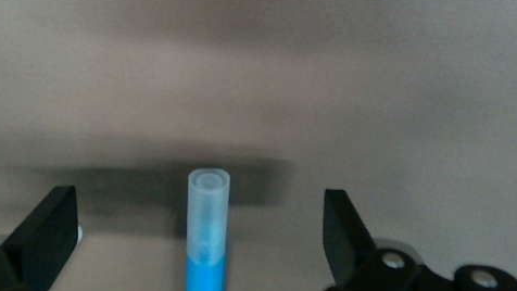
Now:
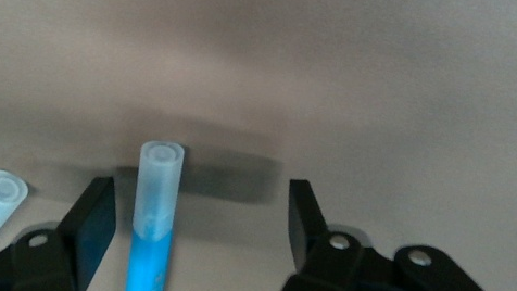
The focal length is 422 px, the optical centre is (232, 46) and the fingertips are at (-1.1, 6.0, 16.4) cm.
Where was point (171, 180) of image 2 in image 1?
[220, 207]
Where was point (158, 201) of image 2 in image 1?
[210, 228]
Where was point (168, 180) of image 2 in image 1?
[218, 207]
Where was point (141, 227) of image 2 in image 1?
[196, 254]
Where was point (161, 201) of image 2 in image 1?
[213, 227]
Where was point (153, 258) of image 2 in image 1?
[210, 283]
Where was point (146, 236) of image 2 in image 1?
[201, 262]
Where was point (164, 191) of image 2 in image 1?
[215, 218]
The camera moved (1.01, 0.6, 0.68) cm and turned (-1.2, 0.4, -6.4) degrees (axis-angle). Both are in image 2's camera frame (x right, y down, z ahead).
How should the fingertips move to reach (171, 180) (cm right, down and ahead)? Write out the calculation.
In image 1: (220, 207)
Lens distortion: small
Without the rotation = (220, 207) rotated by (1.2, -0.4, 6.4) degrees = (200, 195)
Parallax in x = 200 − 171 = 29 px
Pixels from centre = 200 − 232 = -32 px
Depth = (focal length × move right − pixels from centre × move ahead) / parallax = (422 × 1.01 − (-32) × 0.68) / 29 = (426.22 − (-21.76)) / 29 = 447.98 / 29 = 15.4 cm
Right of the camera = (x − centre x) × depth / focal length = (171 − 232) × 15.4 / 422 = -2.2 cm
Down from the camera = (y − centre y) × depth / focal length = (180 − 46) × 15.4 / 422 = 4.9 cm
Offset = (right, down, depth) − fingertips = (-2.2, 4.9, 15.4) − (-1.1, 6.0, 16.4) = (-1.1, -1.1, -1.0) cm
If I closed now, would that point be between the fingertips? maybe
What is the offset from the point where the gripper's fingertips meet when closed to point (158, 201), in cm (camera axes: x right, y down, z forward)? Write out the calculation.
In image 1: (210, 228)
Lens distortion: small
Without the rotation = (210, 228) rotated by (1.2, -0.4, 6.4) degrees = (188, 214)
Parallax in x = 188 − 158 = 30 px
Pixels from centre = 188 − 232 = -44 px
Depth = (focal length × move right − pixels from centre × move ahead) / parallax = (422 × 1.01 − (-44) × 0.68) / 30 = (426.22 − (-29.92)) / 30 = 456.14 / 30 = 15.2 cm
Right of the camera = (x − centre x) × depth / focal length = (158 − 232) × 15.2 / 422 = -2.7 cm
Down from the camera = (y − centre y) × depth / focal length = (201 − 46) × 15.2 / 422 = 5.6 cm
Offset = (right, down, depth) − fingertips = (-2.7, 5.6, 15.2) − (-1.1, 6.0, 16.4) = (-1.6, -0.4, -1.2) cm
If I closed now, would that point be between the fingertips? yes
